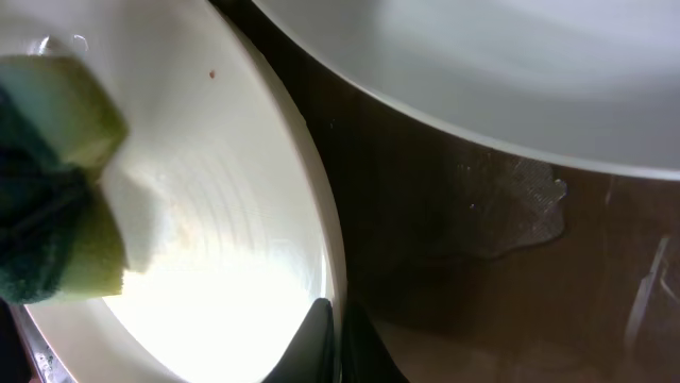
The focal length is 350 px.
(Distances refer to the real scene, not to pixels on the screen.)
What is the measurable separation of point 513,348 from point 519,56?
0.232ft

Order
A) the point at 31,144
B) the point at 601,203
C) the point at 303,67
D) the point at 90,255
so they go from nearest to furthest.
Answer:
the point at 601,203, the point at 303,67, the point at 31,144, the point at 90,255

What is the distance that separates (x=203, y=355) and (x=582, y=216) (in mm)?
147

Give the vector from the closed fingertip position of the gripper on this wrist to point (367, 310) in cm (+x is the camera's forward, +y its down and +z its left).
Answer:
(1.1, 0.2, -0.9)

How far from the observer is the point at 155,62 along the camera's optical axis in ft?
0.383

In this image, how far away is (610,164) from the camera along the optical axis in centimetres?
5.7

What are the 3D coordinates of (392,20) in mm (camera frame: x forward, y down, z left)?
(79, -39, -13)

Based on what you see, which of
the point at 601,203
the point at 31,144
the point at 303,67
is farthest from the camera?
the point at 31,144

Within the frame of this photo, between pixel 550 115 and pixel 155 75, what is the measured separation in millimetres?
119

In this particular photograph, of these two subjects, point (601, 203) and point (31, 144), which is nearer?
point (601, 203)

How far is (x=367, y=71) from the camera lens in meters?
0.077

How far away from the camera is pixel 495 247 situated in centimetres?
8.4

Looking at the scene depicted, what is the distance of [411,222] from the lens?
0.302 feet

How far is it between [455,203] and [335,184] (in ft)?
0.110

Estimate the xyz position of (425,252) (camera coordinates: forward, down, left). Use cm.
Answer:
(9.2, 1.7, -2.4)

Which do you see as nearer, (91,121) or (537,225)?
(537,225)

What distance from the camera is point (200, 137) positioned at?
11.6 cm

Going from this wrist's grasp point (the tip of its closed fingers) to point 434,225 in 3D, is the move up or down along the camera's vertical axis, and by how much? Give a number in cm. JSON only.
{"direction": "up", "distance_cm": 2.6}

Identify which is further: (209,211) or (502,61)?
(209,211)

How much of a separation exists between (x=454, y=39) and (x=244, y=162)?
0.069 metres

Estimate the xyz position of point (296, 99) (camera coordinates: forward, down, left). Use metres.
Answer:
(0.100, -0.026, 0.012)

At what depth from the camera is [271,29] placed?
0.099 metres

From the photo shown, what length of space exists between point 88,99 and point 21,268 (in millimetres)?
67

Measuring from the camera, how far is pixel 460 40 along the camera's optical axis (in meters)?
0.075

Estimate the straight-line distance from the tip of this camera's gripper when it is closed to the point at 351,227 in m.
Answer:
0.025

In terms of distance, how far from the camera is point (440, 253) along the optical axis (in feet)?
0.297

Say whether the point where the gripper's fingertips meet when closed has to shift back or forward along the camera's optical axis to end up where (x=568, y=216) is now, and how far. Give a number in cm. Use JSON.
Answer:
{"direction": "back", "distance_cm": 2.0}
